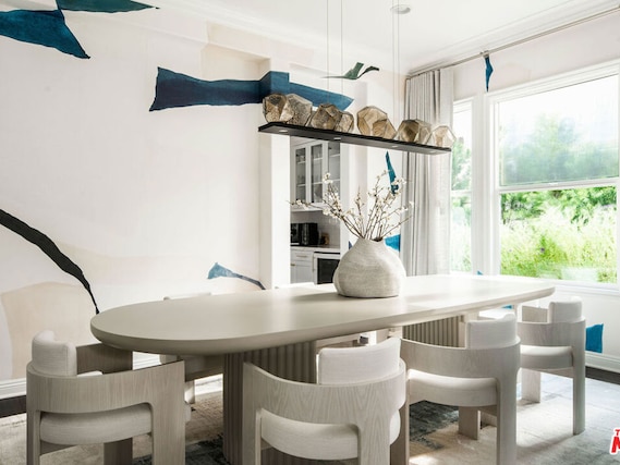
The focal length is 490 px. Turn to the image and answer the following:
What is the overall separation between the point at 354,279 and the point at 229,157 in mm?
2187

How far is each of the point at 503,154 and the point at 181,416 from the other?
12.4 ft

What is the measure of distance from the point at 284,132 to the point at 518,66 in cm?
272

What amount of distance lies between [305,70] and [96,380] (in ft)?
11.8

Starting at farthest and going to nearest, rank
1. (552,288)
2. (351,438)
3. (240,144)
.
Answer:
(240,144)
(552,288)
(351,438)

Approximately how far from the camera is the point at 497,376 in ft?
6.18

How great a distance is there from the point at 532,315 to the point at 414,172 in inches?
94.2

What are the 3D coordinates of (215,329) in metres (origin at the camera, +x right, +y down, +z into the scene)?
(-0.31, 0.32, 1.60)

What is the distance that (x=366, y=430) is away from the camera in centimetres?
147

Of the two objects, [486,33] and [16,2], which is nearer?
[16,2]

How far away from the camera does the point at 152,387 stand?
160cm

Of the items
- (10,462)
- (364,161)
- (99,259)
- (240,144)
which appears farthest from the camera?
(364,161)

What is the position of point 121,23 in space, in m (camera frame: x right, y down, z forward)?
(-1.36, -1.51, 3.51)

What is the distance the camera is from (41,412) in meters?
1.61

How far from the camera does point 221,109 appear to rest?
13.3ft

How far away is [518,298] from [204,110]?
278 centimetres

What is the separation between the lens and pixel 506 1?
3670mm

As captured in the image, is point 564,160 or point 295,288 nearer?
point 295,288

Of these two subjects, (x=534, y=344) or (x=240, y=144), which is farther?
(x=240, y=144)

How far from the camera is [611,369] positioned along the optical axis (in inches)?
140

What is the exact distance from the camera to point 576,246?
3.88 metres

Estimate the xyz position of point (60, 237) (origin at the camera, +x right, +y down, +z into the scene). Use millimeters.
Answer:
(-1706, 37, 3330)

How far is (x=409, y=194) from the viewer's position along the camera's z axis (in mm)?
4996
